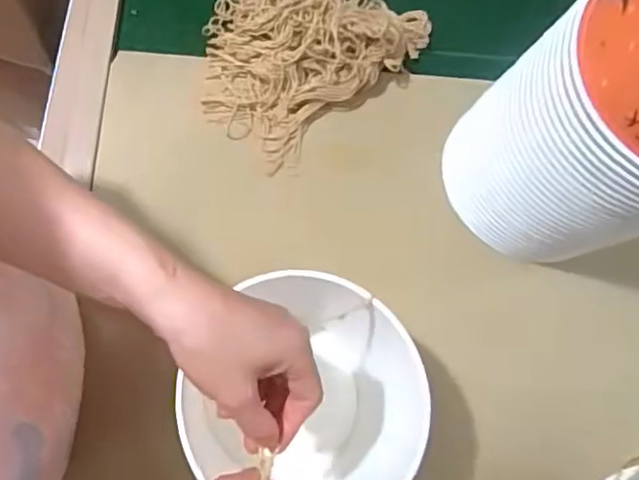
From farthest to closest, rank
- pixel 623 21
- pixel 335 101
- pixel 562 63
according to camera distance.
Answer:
pixel 335 101 > pixel 562 63 > pixel 623 21

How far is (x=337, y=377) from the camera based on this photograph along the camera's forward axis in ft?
1.802

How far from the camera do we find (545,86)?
0.468 meters

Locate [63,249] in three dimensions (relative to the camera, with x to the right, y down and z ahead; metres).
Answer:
(-0.138, 0.006, 0.317)

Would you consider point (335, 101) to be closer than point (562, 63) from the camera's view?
No

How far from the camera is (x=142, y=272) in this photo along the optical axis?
0.318 metres

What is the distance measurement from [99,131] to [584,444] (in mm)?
504

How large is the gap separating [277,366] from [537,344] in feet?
1.065

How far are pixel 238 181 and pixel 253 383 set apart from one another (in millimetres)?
286

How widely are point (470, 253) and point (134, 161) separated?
1.057ft

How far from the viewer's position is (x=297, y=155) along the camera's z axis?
593mm

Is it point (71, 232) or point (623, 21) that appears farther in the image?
point (623, 21)

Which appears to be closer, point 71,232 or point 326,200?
point 71,232

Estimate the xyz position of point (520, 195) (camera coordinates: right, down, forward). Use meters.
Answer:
(0.155, -0.038, 0.532)

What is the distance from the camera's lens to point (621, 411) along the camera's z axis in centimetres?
59.2

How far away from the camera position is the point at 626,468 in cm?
57.3

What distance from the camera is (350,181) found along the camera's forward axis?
0.603m

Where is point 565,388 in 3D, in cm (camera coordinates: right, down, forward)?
(20.2, 12.4, 58.8)

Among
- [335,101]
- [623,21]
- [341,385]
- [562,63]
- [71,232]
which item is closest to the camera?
[71,232]

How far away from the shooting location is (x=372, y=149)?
61.5cm

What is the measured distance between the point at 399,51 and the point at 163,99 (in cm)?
22.9

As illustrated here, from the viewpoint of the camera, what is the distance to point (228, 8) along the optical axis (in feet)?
2.016

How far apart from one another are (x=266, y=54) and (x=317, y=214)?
16.1 cm
